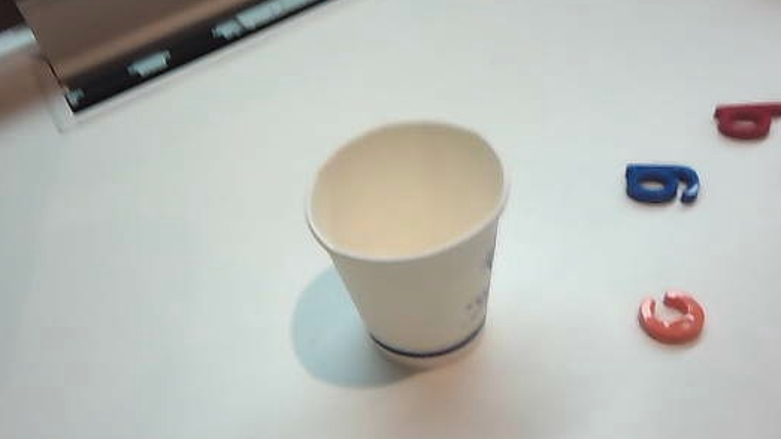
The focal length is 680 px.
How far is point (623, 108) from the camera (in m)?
0.375
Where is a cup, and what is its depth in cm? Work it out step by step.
Location: (409, 238)
Opposite edges: (382, 349), (420, 121)
Apparent size = sqrt((420 - 382)^2 + (349 - 121)^2) = 231 px
True size: about 9.4 cm
Depth = focal length * true size / apparent size = 680 * 9.4 / 231 = 27.7 cm
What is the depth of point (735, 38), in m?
0.400
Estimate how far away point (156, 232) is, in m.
0.377
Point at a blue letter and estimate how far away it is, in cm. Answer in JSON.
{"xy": [660, 182], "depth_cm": 33.0}
